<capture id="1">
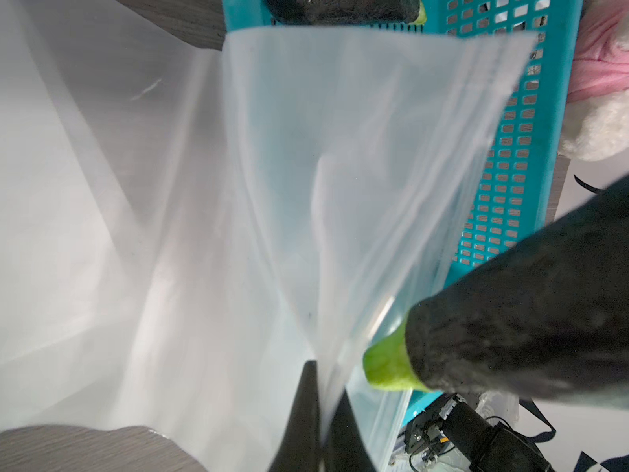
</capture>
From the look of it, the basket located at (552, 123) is 21.5 cm from the camera.
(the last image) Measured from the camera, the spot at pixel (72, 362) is 17.7 cm away.
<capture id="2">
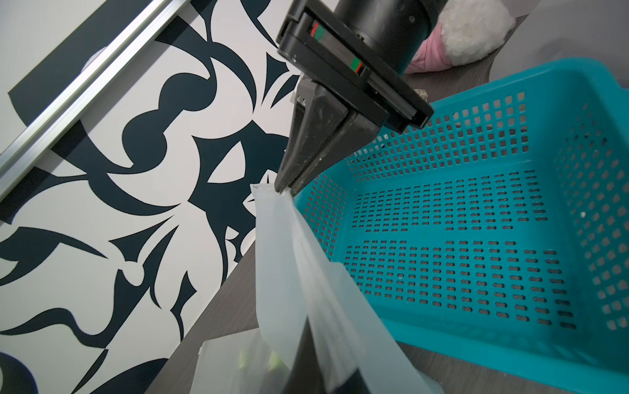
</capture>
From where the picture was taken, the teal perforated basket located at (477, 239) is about 27.1 cm away.
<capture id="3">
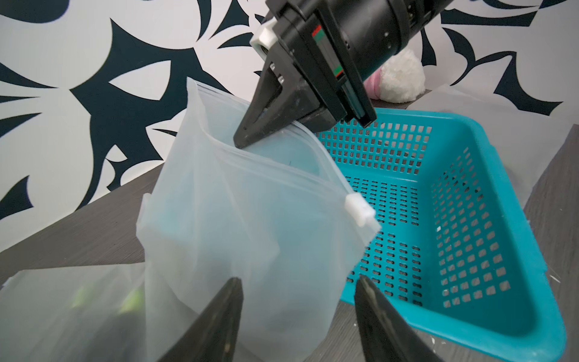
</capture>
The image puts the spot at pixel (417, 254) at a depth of 26.4 cm.
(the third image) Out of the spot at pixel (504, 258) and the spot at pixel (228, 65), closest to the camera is the spot at pixel (504, 258).
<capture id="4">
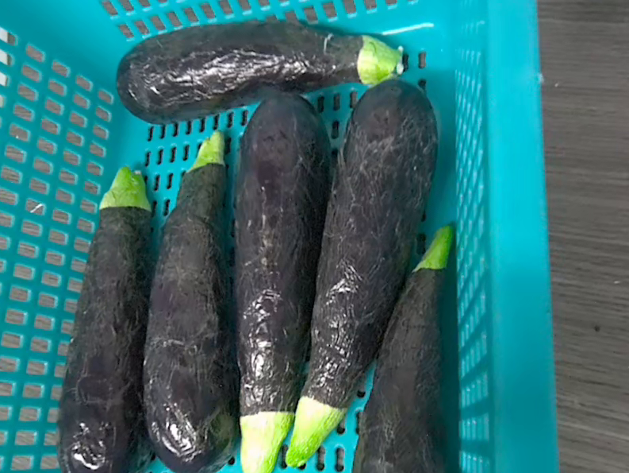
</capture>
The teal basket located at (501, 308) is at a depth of 12.3 cm.
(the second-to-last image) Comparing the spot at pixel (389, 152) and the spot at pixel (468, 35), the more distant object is the spot at pixel (468, 35).
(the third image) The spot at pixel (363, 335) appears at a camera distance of 8.5 cm.
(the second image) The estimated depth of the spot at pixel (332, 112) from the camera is 12.5 cm.
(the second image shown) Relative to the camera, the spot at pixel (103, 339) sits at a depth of 46.3 cm.
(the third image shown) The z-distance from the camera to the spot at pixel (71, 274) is 29.7 cm.
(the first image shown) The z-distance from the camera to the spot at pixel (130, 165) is 16.4 cm.
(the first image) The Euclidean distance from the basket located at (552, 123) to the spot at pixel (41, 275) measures 37.9 cm.
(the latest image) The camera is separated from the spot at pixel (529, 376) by 11.7 cm.
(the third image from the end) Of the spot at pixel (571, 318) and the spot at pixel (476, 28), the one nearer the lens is the spot at pixel (571, 318).
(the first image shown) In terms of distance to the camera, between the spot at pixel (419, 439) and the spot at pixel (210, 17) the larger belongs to the spot at pixel (419, 439).
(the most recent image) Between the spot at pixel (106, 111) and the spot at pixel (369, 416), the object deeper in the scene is the spot at pixel (106, 111).
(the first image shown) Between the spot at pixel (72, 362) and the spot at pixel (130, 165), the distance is 12.8 cm.
